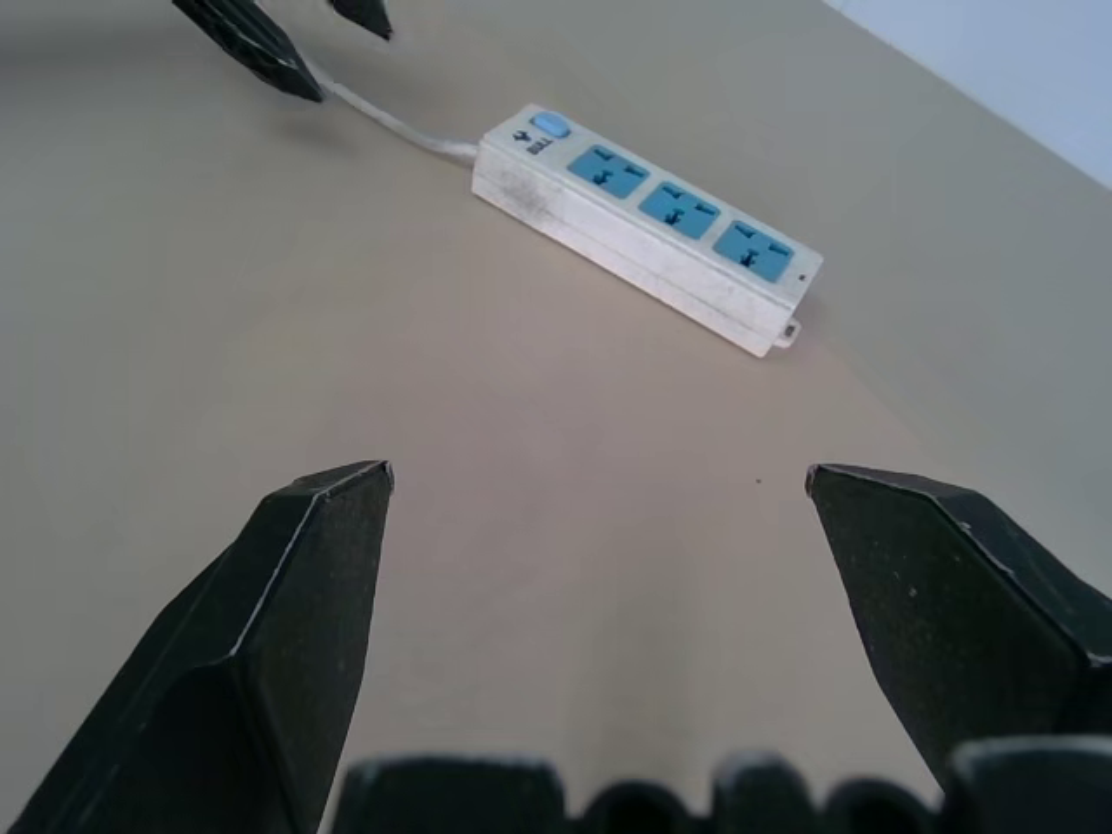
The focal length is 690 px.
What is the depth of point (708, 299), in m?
0.327
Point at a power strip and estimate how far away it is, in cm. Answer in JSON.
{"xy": [697, 252], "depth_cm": 31.5}
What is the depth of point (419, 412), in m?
0.271
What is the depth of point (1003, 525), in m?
0.069
